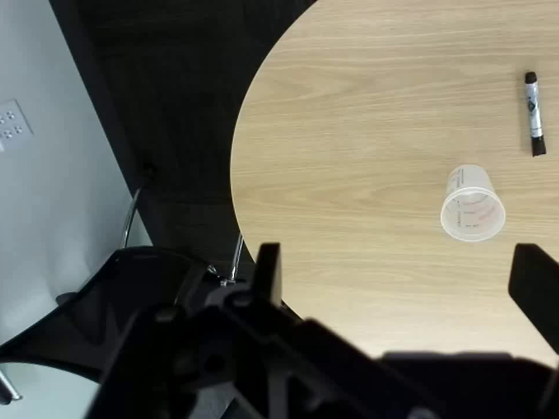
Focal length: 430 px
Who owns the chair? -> Can't tell from the photo.
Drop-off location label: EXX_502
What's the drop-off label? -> EXX_502
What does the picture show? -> A light wood table with a rounded edge holds a white cup lying on its side and a marker, with a black chair, a dark floor and a wall outlet to the left and dark gripper parts in front.
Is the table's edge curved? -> Yes, it's curved.
Work out how far the spot at pixel (437, 370) is from the camera's viewpoint. [cm] No need to be exact. Reply in plain English. -> Roughly 9 cm.
What distance separates the marker at pixel (533, 110) from the camera in cm? No need to be exact. Reply in plain English. -> Maybe 61 cm.
